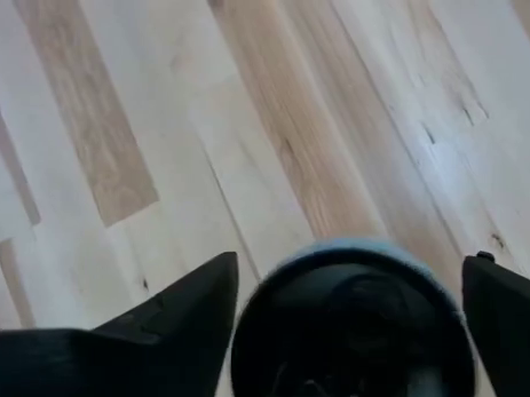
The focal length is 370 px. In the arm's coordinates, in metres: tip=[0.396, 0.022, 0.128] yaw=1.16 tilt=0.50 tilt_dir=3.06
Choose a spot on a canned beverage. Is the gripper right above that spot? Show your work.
Canned beverage: pixel (350, 326)
Where the gripper would land: (355, 271)
Error right in the image ≈ -0.001 m
Error up in the image ≈ -0.013 m
Image right, in the arm's axes = (cos(yaw), sin(yaw)) = (cos(1.16), sin(1.16)) = (0.399, 0.917)
Image up, in the arm's axes = (-sin(yaw), cos(yaw)) = (-0.917, 0.399)
Move = error right × image right + error up × image up = -0.001 × (0.399, 0.917) + (-0.013) × (-0.917, 0.399) = (0.012, -0.006) m
Goal = tip + move = (0.396, 0.022) + (0.012, -0.006) = (0.408, 0.016) m
Length of the move = √(0.012² + (-0.006)²) = 0.013 m
Lined up (within 0.02 m)? 0.013 < 0.02, so yes
